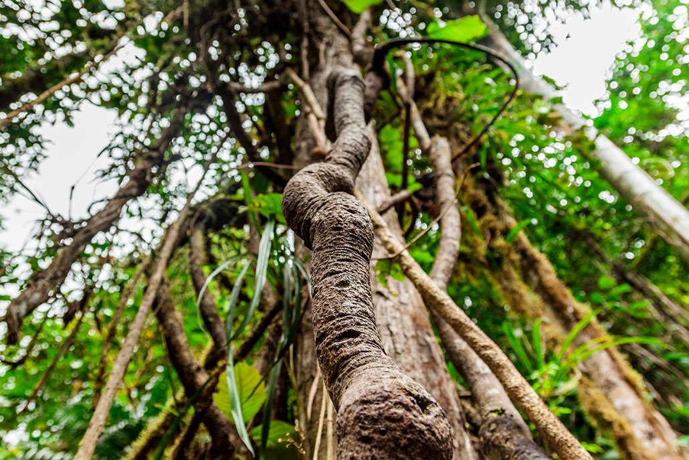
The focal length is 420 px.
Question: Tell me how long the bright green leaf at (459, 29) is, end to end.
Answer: about 0.19 meters

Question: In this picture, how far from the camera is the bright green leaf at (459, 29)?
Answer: about 1.36 meters

